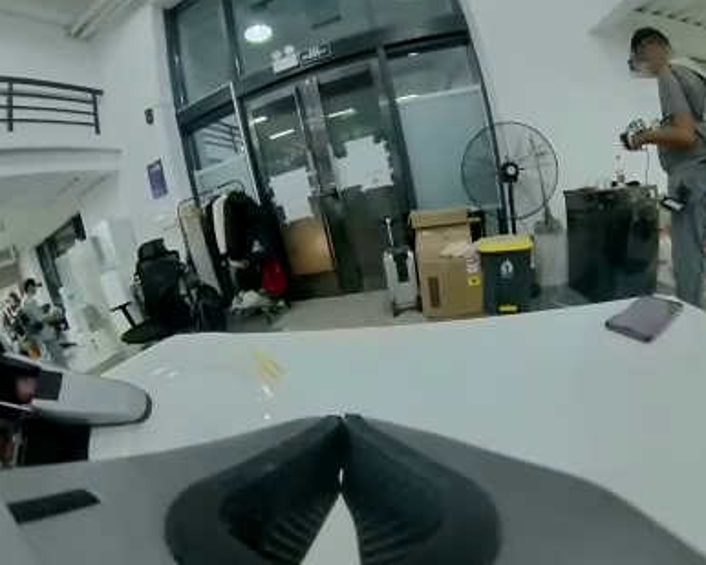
The depth gap between pixel [364, 28] and the farther pixel [161, 214] is 0.7 meters.
Pixel [476, 359] lies at a distance from pixel [408, 311] of about 2.0 meters.
Depth-wise, of pixel [476, 359] and pixel [410, 152], the nearer is pixel [476, 359].
